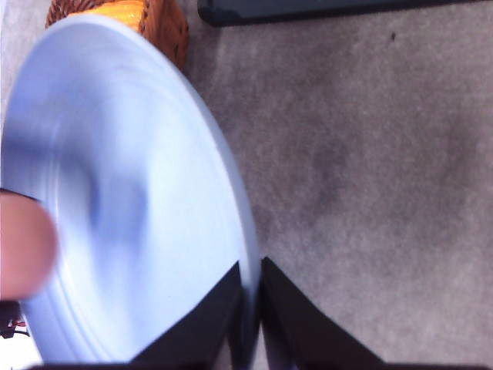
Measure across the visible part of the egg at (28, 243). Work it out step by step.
Physical span ≈ 4.7 cm
Edges: (28, 198), (28, 296)
Span in pixels = 296 - 198 = 98 px
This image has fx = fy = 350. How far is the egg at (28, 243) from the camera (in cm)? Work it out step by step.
Depth = focal length * physical span / span in pixels = 350 * 4.7 / 98 = 16.8 cm
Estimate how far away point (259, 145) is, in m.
0.26
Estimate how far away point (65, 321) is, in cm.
19.2
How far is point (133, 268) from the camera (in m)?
0.17
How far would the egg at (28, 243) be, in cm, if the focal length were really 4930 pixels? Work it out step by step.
Depth = focal length * physical span / span in pixels = 4930 * 4.7 / 98 = 236.4 cm
